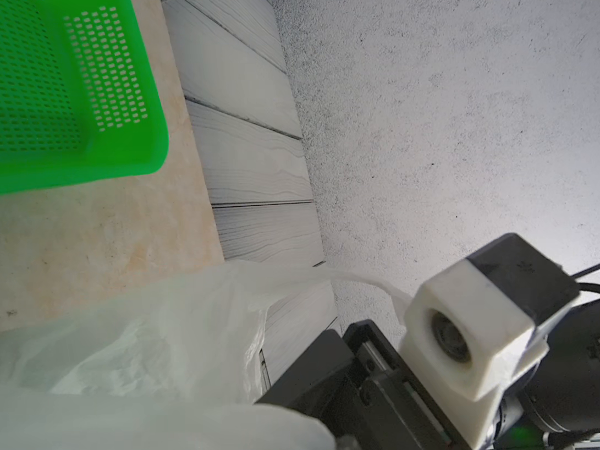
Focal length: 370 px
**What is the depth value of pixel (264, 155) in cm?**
It's 83.6cm away.

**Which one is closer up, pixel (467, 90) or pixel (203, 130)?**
Pixel (467, 90) is the nearer one.

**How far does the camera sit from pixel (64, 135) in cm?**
About 47.8cm.

